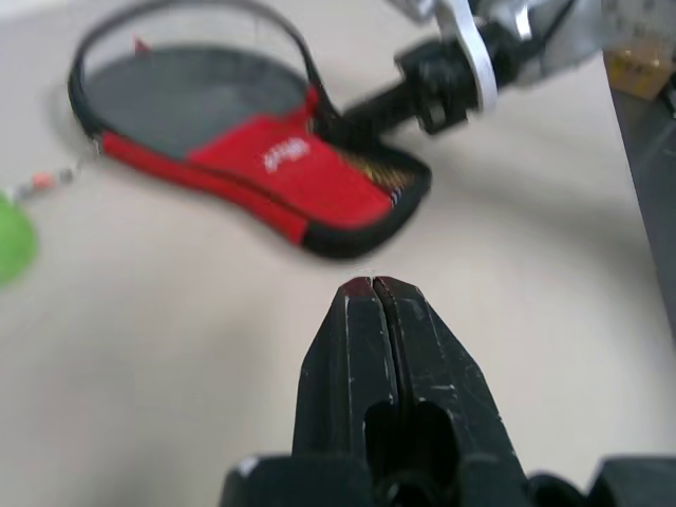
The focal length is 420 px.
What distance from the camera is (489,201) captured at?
301 mm

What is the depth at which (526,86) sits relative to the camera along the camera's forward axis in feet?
0.898

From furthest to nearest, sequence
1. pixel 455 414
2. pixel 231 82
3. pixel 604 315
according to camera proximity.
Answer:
1. pixel 231 82
2. pixel 604 315
3. pixel 455 414

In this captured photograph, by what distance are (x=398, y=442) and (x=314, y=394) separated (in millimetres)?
15

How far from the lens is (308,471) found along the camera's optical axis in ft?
0.156

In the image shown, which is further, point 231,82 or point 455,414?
point 231,82

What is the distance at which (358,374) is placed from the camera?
0.062 meters

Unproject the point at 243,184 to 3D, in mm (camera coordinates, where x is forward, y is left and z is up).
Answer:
(243, 55, 41)

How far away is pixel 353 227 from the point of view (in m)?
0.231

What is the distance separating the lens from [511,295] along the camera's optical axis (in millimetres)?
244

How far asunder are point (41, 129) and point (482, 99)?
11.67 inches

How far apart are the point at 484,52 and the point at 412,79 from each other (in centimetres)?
4.3

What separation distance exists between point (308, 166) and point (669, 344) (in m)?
0.235

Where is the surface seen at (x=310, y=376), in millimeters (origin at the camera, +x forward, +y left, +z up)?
(70, 5, -21)

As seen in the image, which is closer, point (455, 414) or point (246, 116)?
point (455, 414)

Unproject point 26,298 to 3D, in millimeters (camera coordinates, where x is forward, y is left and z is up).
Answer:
(200, 152, -21)

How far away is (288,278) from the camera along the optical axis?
23.0cm

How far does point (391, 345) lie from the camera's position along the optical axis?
2.71 inches

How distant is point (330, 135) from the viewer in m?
0.288

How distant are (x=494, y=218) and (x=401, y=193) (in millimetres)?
78

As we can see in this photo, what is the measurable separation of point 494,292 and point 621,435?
91mm

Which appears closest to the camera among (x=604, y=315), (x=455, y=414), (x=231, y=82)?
(x=455, y=414)

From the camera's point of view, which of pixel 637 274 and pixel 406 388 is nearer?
pixel 406 388
